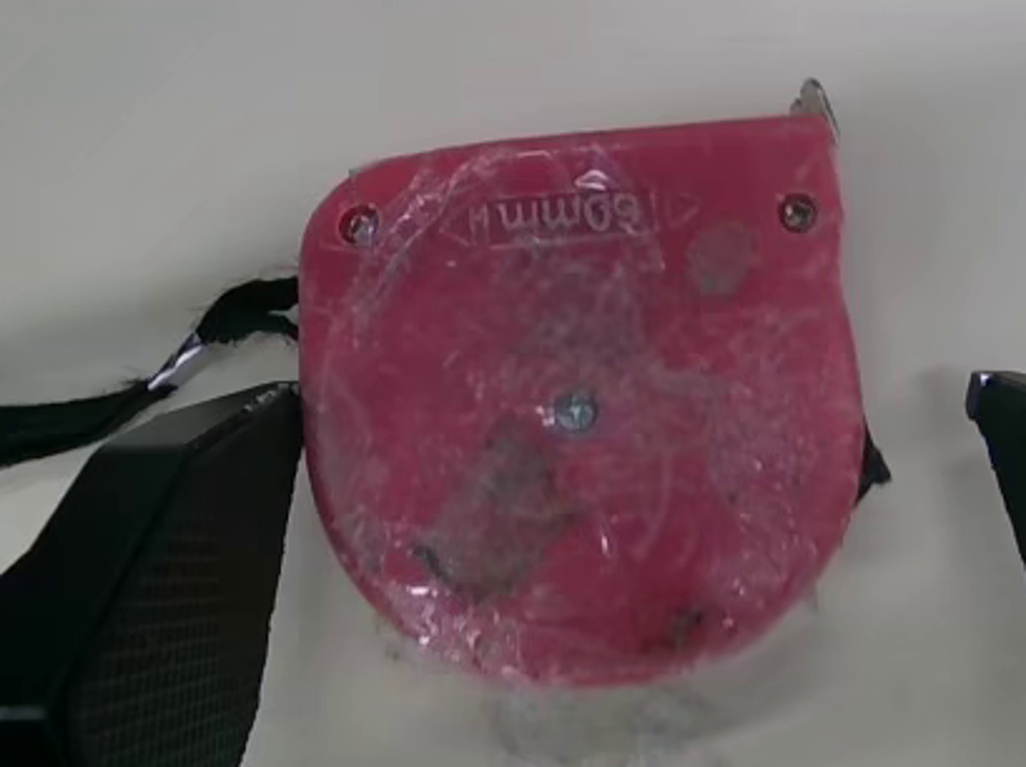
the scuffed red tape measure seen at column 580, row 362 aperture needed (millimeters) = 54
